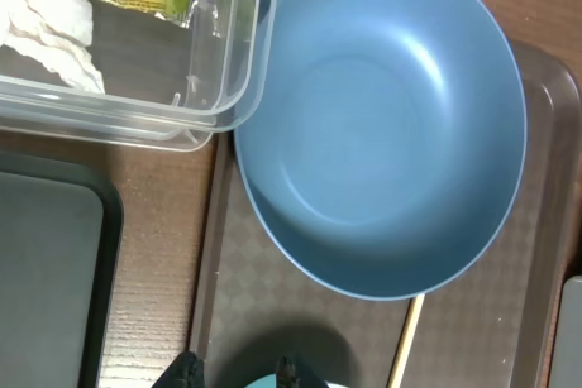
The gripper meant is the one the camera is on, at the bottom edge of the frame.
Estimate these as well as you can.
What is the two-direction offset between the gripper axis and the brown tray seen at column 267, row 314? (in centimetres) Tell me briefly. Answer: Go 2.2 cm right and 10.2 cm down.
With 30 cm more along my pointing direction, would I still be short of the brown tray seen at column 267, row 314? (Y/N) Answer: N
